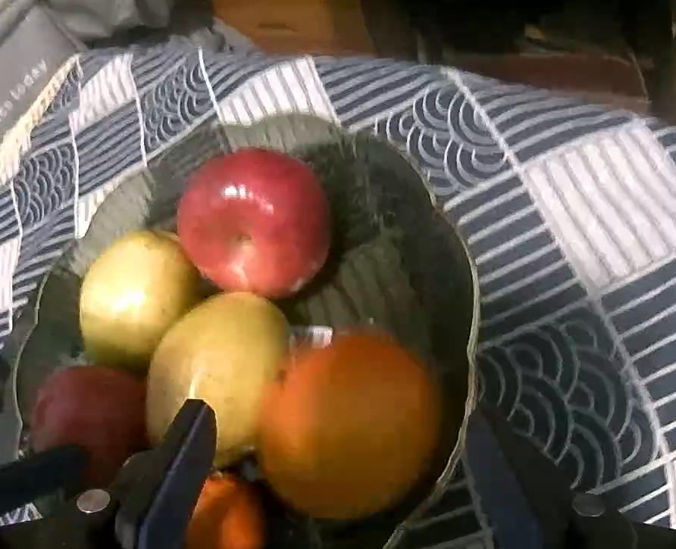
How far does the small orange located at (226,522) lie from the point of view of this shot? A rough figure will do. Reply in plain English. Somewhere near 6 inches.
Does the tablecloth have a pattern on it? Yes, it is patterned.
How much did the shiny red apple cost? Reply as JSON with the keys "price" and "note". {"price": null, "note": "The photo can't show what the apple cost."}
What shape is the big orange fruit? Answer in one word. Round
